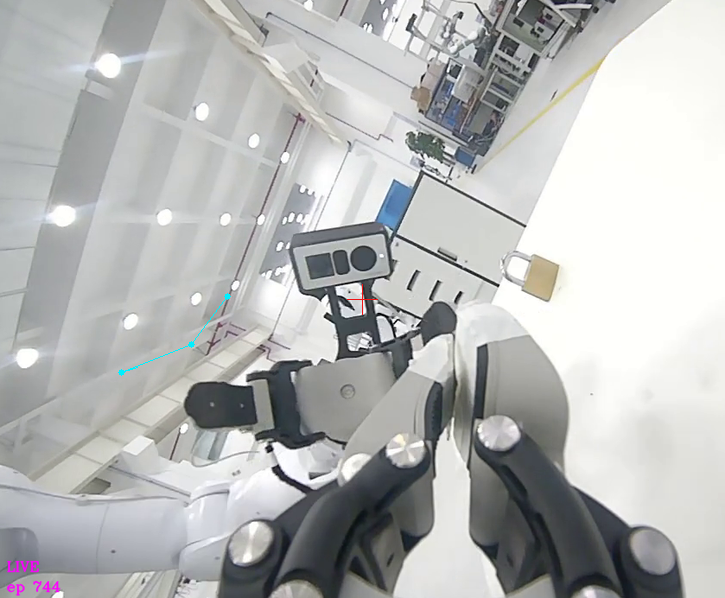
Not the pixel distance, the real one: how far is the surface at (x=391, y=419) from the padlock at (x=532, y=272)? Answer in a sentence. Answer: distance from the surface at (x=391, y=419) to the padlock at (x=532, y=272) is roughly 0.38m
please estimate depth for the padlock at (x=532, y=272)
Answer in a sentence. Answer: The scene depth at the padlock at (x=532, y=272) is 0.43m.
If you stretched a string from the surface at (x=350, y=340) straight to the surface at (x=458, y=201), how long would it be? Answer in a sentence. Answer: The distance separating the surface at (x=350, y=340) and the surface at (x=458, y=201) is roughly 2.00m.
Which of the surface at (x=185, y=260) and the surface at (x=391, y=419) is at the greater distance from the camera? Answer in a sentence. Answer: Between the surface at (x=185, y=260) and the surface at (x=391, y=419), the one lying at greater depth is the surface at (x=185, y=260).
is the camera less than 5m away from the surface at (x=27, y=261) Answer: Yep
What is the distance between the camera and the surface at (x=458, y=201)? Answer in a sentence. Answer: The distance from the camera to the surface at (x=458, y=201) is 2.18m.
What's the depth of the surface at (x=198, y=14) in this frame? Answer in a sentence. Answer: The estimated depth of the surface at (x=198, y=14) from the camera is 4.10m.
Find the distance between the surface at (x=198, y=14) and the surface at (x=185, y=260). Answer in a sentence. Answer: The straight-line distance between the surface at (x=198, y=14) and the surface at (x=185, y=260) is 2.59m.
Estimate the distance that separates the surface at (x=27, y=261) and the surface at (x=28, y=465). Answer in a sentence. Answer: Measured point to point, the surface at (x=27, y=261) and the surface at (x=28, y=465) are 2.08m apart.
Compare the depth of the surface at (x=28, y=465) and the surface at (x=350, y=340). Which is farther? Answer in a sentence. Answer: Depth comparison of the surface at (x=28, y=465) and the surface at (x=350, y=340): the farther is the surface at (x=28, y=465).
